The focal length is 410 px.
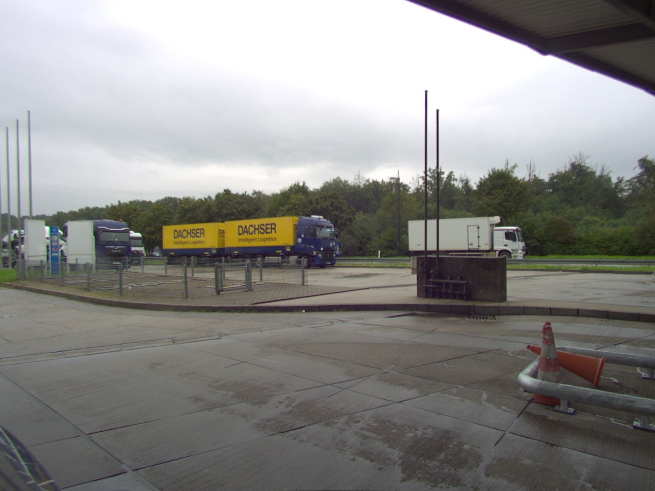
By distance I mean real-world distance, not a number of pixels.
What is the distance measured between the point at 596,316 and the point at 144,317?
975 centimetres

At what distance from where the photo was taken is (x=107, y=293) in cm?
1283

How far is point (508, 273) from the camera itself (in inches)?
389

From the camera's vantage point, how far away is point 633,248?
36.9 metres

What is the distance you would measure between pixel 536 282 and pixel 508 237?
60.9 feet

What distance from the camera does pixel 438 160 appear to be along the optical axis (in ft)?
33.5

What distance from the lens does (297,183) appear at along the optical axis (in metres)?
58.1

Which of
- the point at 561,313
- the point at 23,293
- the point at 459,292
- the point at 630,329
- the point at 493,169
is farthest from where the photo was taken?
the point at 493,169

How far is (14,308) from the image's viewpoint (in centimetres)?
1145

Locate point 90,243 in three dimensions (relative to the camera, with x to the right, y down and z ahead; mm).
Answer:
(-13258, -113, 23158)

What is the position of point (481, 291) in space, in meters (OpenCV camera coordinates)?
(3.68, 1.08, 9.67)

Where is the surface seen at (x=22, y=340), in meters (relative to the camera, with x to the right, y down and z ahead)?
(-5.18, 1.57, 7.06)

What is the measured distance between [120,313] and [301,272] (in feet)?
20.0

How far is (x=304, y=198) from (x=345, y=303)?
4812 cm

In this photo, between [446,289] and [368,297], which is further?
[368,297]

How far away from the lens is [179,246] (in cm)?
3939

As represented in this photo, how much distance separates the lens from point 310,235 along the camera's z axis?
30.4m

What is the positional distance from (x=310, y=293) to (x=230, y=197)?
55.4m

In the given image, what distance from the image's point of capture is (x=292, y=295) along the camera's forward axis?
39.1ft

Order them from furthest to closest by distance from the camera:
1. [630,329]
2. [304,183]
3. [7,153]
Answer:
[304,183] > [7,153] > [630,329]

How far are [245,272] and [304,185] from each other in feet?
148

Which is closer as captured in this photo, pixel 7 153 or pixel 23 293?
pixel 23 293

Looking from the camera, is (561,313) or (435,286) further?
(435,286)
